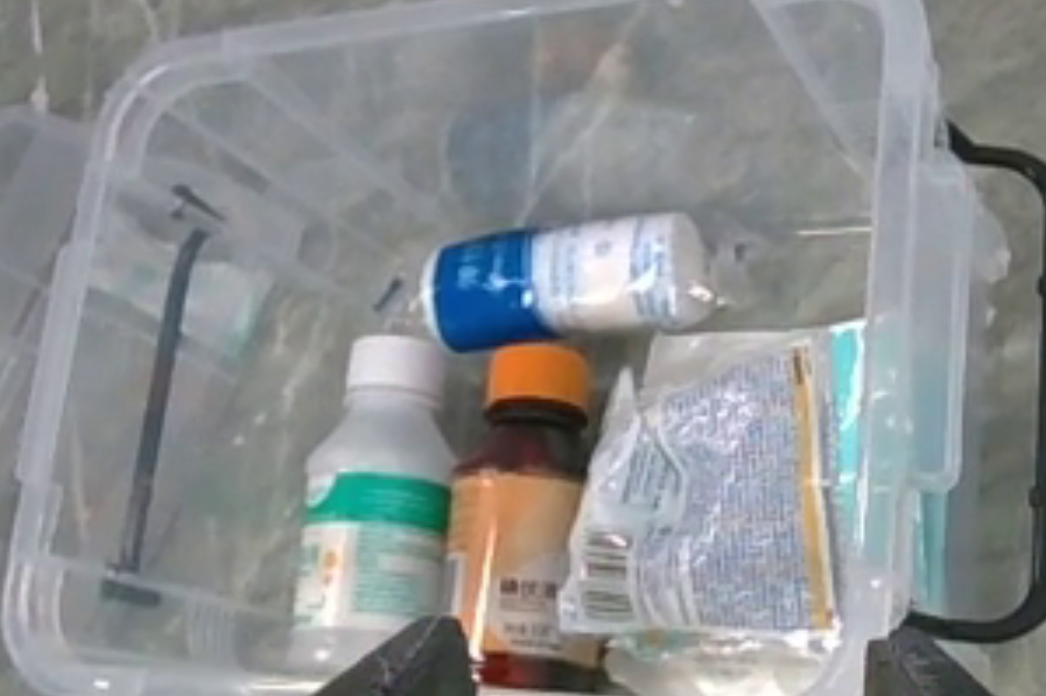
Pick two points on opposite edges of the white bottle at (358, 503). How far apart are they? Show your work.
Physical size: about 4.0 cm
Edge pixels: (306, 499), (445, 511)
Size in pixels = sqrt((445 - 306)^2 + (511 - 499)^2) = 140 px
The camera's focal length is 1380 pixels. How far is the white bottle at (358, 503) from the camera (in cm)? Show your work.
Distance = focal length * physical size / size in pixels = 1380 * 4.0 / 140 = 39.4 cm
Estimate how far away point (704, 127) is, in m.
0.35
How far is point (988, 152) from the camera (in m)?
0.31
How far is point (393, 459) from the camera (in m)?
0.39
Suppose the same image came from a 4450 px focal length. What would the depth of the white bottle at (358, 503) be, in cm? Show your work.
Distance = focal length * physical size / size in pixels = 4450 * 4.0 / 140 = 127.1 cm
